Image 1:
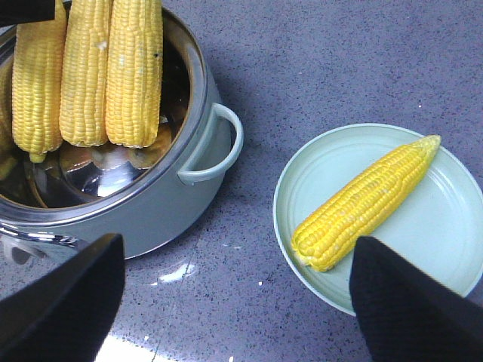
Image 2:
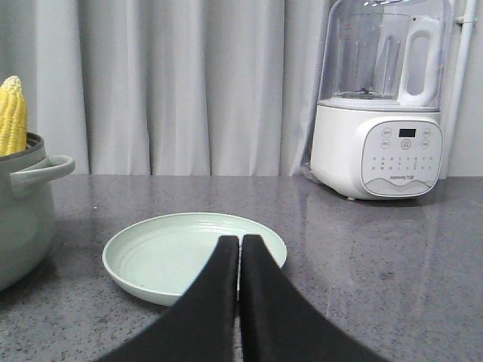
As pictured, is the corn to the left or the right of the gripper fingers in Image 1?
Right.

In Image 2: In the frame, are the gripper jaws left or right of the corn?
Right.

